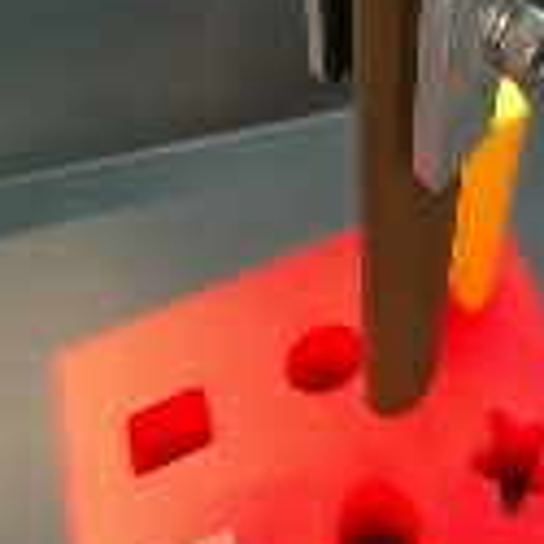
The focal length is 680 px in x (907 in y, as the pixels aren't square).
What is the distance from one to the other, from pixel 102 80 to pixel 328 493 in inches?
9.71

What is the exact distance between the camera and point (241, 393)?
0.32 m

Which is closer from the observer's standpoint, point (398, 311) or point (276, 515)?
point (398, 311)

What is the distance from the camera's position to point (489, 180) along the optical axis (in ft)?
0.88

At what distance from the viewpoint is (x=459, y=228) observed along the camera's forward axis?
28.8cm

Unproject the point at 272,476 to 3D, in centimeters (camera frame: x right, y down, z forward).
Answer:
(0.1, 6.7, 30.4)

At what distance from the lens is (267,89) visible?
0.45m

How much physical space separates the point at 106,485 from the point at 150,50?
20.7 cm

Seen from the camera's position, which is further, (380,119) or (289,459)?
(289,459)

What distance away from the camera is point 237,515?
29.8 centimetres

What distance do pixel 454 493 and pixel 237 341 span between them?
0.12 m

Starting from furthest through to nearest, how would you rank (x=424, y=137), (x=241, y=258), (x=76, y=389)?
1. (x=241, y=258)
2. (x=76, y=389)
3. (x=424, y=137)

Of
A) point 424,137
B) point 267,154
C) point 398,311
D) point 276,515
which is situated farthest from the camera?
point 267,154

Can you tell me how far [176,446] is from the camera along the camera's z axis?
13.82 inches

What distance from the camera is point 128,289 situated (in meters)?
0.41

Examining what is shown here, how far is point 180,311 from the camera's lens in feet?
1.14

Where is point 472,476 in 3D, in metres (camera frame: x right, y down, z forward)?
(0.088, 0.068, 0.293)

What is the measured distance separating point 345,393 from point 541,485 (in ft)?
0.31

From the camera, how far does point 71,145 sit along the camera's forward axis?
0.45 metres

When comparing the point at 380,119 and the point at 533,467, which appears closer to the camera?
the point at 380,119

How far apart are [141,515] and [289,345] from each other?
3.39 inches

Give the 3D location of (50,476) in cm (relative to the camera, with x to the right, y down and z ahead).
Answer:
(-11.2, 7.8, 36.9)

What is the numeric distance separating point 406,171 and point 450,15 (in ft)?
0.16
